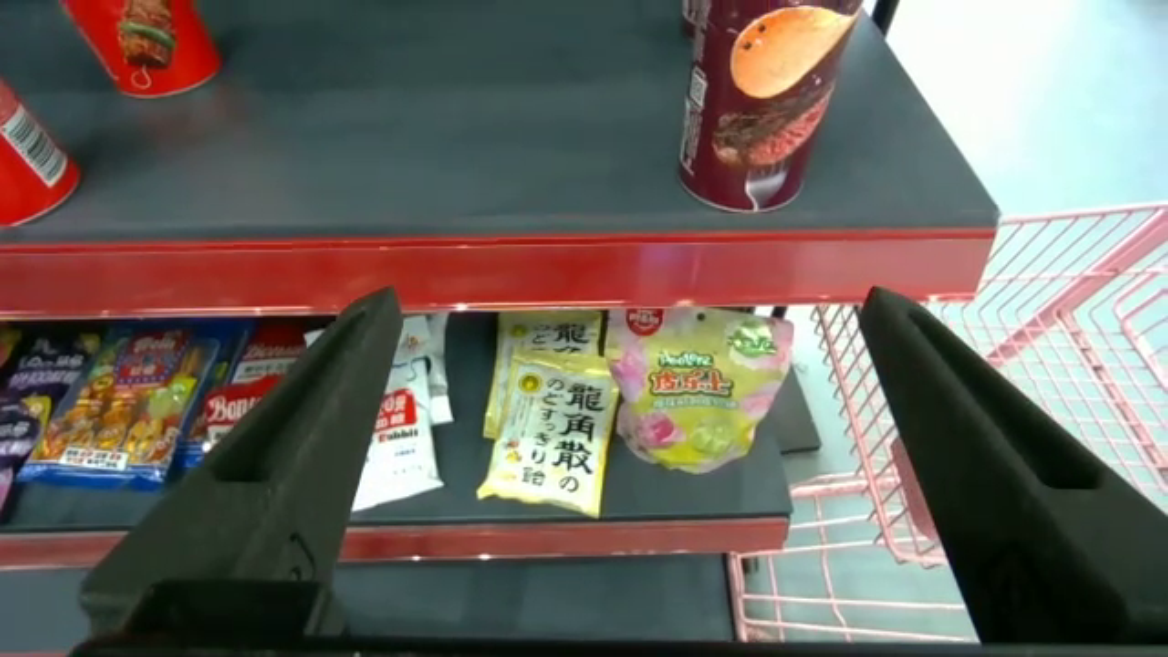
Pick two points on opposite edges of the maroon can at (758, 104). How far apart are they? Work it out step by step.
Real size ≈ 6.3 cm
Edge pixels: (684, 102), (826, 106)
Size in pixels = √((826 − 684)² + (106 − 102)²) = 142 px
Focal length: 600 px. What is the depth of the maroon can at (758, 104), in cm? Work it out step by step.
Distance = focal length × real size ÷ size in pixels = 600 × 6.3 ÷ 142 = 26.6 cm
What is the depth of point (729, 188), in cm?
29.7
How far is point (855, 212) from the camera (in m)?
0.305
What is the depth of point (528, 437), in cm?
66.6
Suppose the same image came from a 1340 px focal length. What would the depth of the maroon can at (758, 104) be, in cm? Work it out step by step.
Distance = focal length × real size ÷ size in pixels = 1340 × 6.3 ÷ 142 = 59.5 cm
